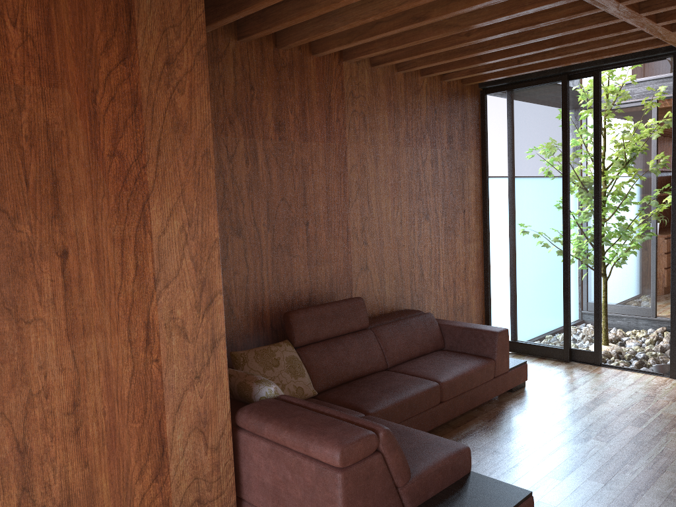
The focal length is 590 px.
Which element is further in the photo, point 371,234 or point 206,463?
point 371,234

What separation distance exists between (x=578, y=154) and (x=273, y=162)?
2505 millimetres

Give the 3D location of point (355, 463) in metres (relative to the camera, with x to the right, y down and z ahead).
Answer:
(0.03, 0.72, 2.03)

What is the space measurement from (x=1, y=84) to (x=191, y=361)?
1.10m

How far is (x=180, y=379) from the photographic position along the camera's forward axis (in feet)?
7.07

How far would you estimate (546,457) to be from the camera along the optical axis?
10.0 feet

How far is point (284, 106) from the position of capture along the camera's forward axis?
3.52 m

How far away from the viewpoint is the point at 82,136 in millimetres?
1876

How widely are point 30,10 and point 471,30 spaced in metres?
2.50

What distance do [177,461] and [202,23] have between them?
1.62 meters

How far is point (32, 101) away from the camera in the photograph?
5.80 ft

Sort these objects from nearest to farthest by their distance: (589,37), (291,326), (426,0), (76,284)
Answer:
(76,284)
(426,0)
(291,326)
(589,37)

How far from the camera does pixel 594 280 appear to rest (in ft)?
15.0

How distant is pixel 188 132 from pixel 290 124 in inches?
58.4

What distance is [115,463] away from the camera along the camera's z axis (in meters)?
1.99

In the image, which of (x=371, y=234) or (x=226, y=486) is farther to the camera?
(x=371, y=234)

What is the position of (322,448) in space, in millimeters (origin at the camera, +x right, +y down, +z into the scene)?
(-86, 660, 2014)

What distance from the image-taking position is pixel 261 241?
3441 mm

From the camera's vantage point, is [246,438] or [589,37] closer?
[246,438]

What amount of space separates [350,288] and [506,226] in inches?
68.8

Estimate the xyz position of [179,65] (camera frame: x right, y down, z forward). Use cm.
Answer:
(-60, -69, 211)

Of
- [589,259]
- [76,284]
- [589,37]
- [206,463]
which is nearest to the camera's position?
[76,284]

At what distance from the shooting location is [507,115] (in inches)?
193
